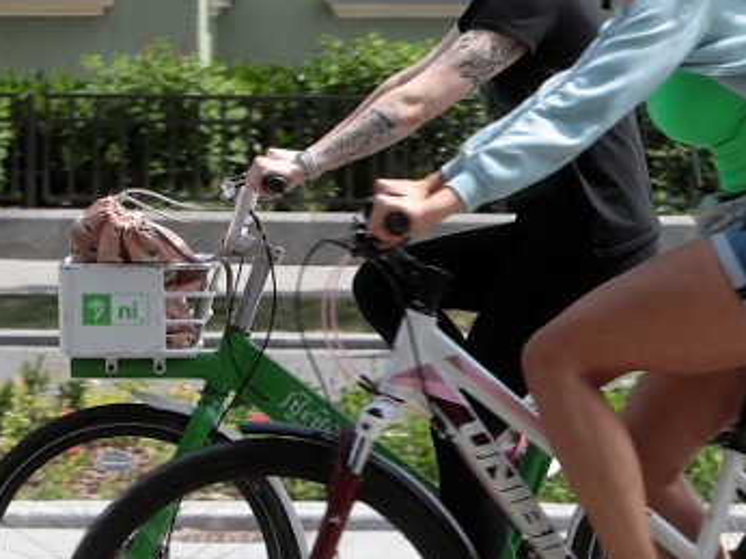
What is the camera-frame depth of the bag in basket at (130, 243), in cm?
939.8
